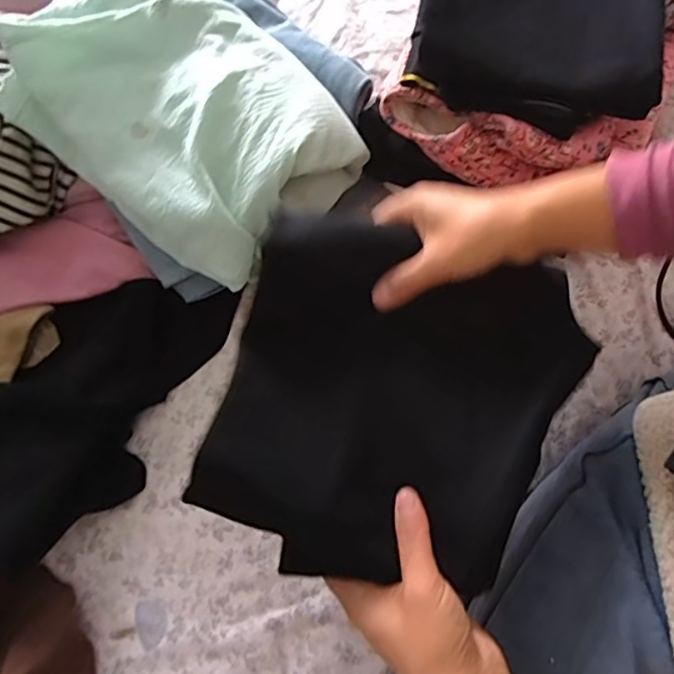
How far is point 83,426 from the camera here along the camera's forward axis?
516 mm

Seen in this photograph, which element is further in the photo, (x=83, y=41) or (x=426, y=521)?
(x=83, y=41)

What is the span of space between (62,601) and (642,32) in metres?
0.654

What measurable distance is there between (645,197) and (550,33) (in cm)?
19.0

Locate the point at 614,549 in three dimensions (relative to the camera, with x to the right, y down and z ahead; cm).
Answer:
(18.4, 13.8, 36.4)

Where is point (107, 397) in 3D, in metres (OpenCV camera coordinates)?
(-0.193, 0.047, 0.527)

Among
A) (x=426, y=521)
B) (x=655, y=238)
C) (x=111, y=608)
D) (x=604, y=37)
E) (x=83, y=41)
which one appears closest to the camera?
(x=655, y=238)

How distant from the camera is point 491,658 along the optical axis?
13.13 inches

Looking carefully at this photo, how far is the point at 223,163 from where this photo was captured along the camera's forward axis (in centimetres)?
44.8

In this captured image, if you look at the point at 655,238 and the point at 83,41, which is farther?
the point at 83,41

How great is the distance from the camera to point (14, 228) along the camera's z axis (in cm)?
54.7

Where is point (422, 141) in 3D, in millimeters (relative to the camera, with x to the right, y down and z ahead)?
(71, -162, 432)

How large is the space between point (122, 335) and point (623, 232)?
1.425 feet

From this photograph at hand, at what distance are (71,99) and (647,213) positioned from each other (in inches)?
17.34

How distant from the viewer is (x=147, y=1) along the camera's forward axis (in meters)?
0.471

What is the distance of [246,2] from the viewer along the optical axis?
0.532 m

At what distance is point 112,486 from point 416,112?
16.26 inches

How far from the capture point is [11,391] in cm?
49.9

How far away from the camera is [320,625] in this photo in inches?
18.97

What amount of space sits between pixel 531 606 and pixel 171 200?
1.292 feet

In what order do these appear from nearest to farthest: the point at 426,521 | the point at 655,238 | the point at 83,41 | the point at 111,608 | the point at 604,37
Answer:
the point at 655,238 → the point at 426,521 → the point at 604,37 → the point at 83,41 → the point at 111,608

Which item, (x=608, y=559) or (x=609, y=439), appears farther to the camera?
(x=609, y=439)

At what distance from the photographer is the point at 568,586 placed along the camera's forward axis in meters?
0.372
